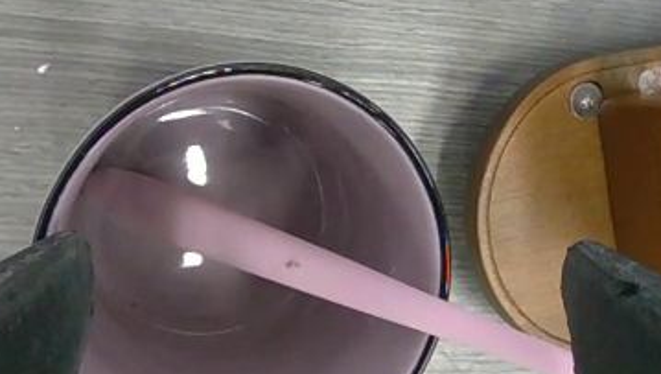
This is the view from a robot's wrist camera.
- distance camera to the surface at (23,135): 9.0 inches.
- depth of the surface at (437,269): 6.9 inches.
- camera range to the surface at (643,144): 9.2 inches.
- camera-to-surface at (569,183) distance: 9.8 inches.
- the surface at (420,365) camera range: 6.9 inches.
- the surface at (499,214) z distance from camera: 9.7 inches.
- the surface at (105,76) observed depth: 9.2 inches.
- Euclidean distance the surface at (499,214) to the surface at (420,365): 3.2 inches.
